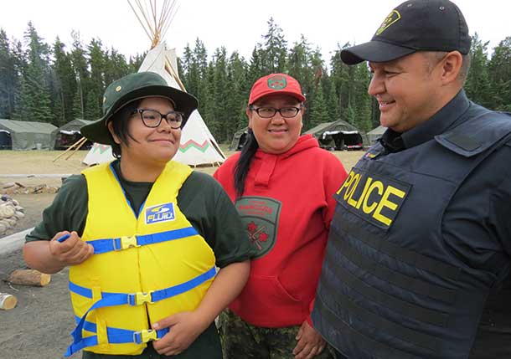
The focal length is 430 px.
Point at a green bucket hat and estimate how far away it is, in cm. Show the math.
Location: (134, 93)
Edge pixels: (80, 129), (185, 92)
Apparent size = sqrt((185 - 80)^2 + (129 - 92)^2) = 111 px
Actual size ≈ 31.2 cm
Depth = focal length * actual size / apparent size = 430 * 31.2 / 111 = 120.9 cm
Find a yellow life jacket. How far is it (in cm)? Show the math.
Location: (135, 264)
Edge pixels: (113, 354), (170, 161)
Apparent size = sqrt((170 - 113)^2 + (354 - 161)^2) = 201 px
Actual size ≈ 53.9 cm
Depth = focal length * actual size / apparent size = 430 * 53.9 / 201 = 115.3 cm
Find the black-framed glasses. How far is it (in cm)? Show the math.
Location: (274, 111)
Edge pixels: (249, 109), (299, 111)
Apparent size = sqrt((299 - 249)^2 + (111 - 109)^2) = 50 px
Actual size ≈ 16.7 cm
Depth = focal length * actual size / apparent size = 430 * 16.7 / 50 = 143.6 cm
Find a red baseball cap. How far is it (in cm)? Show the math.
Location: (276, 87)
Edge pixels: (250, 89), (299, 85)
Apparent size = sqrt((299 - 250)^2 + (89 - 85)^2) = 49 px
Actual size ≈ 16.0 cm
Depth = focal length * actual size / apparent size = 430 * 16.0 / 49 = 140.4 cm
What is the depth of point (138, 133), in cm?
118.8
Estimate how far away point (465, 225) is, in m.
0.92
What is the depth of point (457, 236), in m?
0.93
